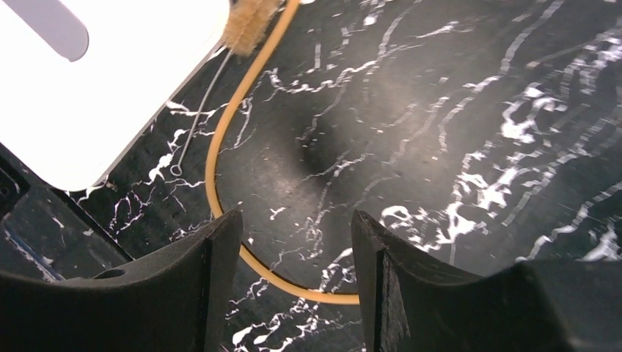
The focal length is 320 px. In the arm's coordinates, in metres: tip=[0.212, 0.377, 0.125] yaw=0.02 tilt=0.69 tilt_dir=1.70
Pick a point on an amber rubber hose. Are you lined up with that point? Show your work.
Amber rubber hose: pixel (314, 295)
Spot straight below the gripper: (312, 175)
Error right in the picture: about 0.001 m
Error up in the picture: about -0.107 m
Picture right, in the arm's axes = (cos(yaw), sin(yaw)) = (cos(0.02), sin(0.02)) = (1.000, 0.020)
Picture up, in the arm's axes = (-sin(yaw), cos(yaw)) = (-0.020, 1.000)
Move = error right * picture right + error up * picture up = 0.001 * (1.000, 0.020) + (-0.107) * (-0.020, 1.000) = (0.003, -0.107) m
Goal = tip + move = (0.212, 0.377) + (0.003, -0.107) = (0.215, 0.270) m
Distance to move = sqrt(0.003^2 + (-0.107)^2) = 0.107 m
Lined up (within 0.02 m)? 0.107 >= 0.02, so no
